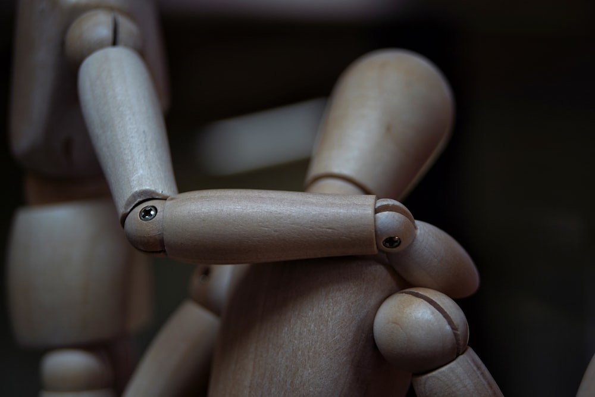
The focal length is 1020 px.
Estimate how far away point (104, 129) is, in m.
0.216
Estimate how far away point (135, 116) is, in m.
0.215
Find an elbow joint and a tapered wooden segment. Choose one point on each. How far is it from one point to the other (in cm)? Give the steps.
Elbow joint: at (147, 227), depth ≈ 19.4 cm
Tapered wooden segment: at (266, 227), depth ≈ 19.3 cm
Gap across the image ≈ 2.3 cm
Depth gap = 19.4 - 19.3 = 0.1 cm
Straight-line distance = √(gap across the image² + depth gap²) = √(2.3² + 0.1²) = 2.3 cm
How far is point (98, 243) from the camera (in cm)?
27.8
